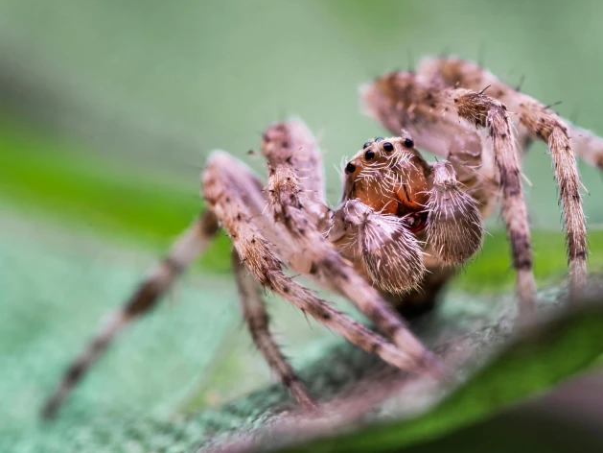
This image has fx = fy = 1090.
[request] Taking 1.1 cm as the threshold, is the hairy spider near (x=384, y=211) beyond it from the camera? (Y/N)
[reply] Y
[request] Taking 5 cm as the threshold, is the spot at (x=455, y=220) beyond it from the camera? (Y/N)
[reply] N
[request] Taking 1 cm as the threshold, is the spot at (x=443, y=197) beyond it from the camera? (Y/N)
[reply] Y
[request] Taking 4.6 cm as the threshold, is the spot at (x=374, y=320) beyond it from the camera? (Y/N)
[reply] N
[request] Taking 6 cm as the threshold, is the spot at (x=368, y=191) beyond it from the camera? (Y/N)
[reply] N
